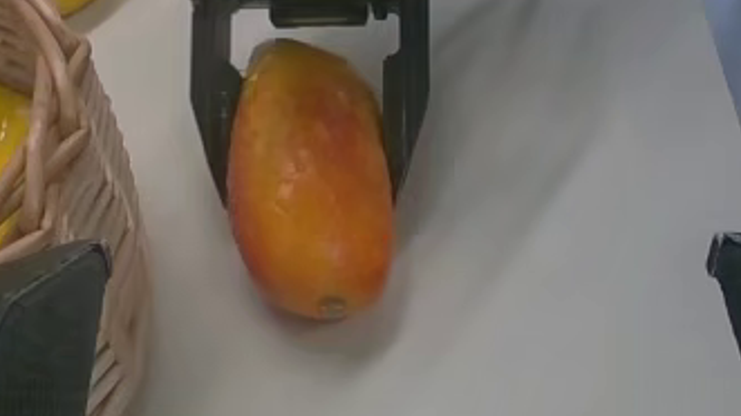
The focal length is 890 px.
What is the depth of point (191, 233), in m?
0.34
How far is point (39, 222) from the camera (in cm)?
20.6
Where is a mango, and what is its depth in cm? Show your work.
Location: (307, 177)
Endpoints: (229, 180), (388, 180)
Size in the image = 388 - 229 = 159 px
Physical size ≈ 5.2 cm
Depth = focal length · physical size / size in the image = 890 · 5.2 / 159 = 29.1 cm
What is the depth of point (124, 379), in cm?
27.8
